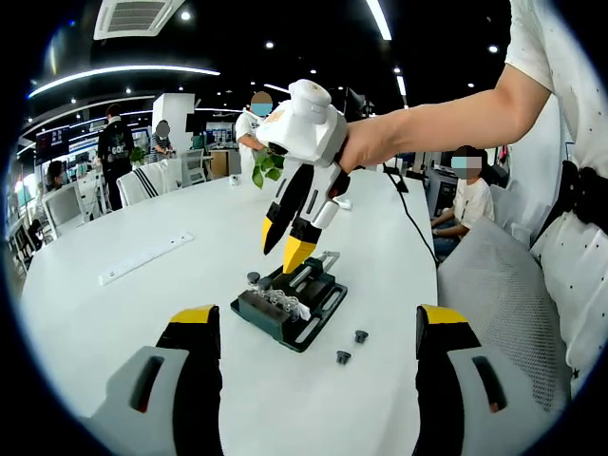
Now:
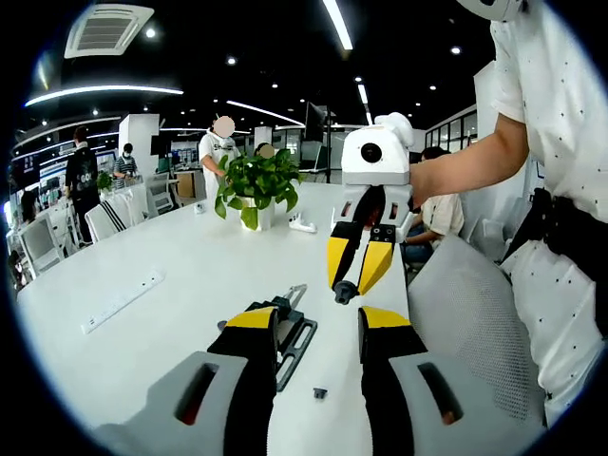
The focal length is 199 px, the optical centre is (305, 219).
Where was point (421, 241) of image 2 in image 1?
[450, 235]
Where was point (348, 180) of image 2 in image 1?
moved
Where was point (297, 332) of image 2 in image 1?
[327, 294]
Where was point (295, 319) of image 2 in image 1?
[327, 281]
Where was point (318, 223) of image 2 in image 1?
[354, 201]
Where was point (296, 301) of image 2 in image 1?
[329, 265]
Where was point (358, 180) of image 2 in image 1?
moved
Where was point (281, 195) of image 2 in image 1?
hidden
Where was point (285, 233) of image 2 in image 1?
hidden
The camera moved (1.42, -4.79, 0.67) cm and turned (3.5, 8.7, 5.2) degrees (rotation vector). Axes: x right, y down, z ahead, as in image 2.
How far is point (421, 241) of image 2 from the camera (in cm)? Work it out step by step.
Same point in image 1: (450, 235)
Lens distortion: too large to triangulate
Estimated depth ≈ 104.3 cm
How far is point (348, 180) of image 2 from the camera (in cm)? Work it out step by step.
Same point in image 1: it moved, so can't triangulate
Estimated depth ≈ 23.2 cm
